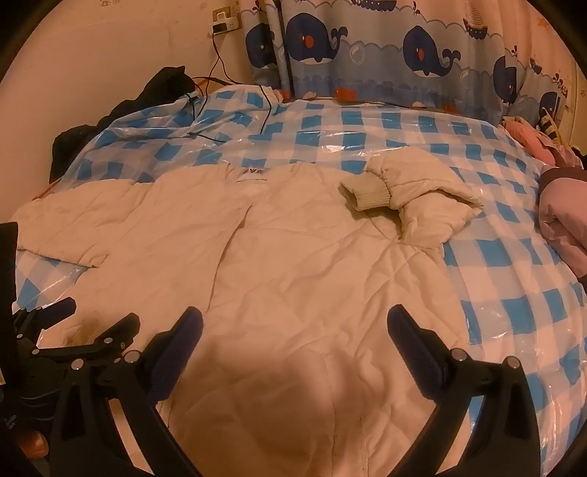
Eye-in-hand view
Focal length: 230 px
Prompt: How much distance separates the camera from the blue-checked plastic sheet seen at (404,128)? I need it in cm. No need to be exact. Write numbers in words.
Response: Fifty centimetres

Prompt: how far away is the blue-checked plastic sheet seen at (404,128) from the point at (222,178)
I need it in cm. No need to be exact. Write numbers in words.
Response: Forty-eight centimetres

Prompt: Is the point at (444,199) farther from the camera than the point at (353,325), or is it the other way around?
Response: The point at (444,199)

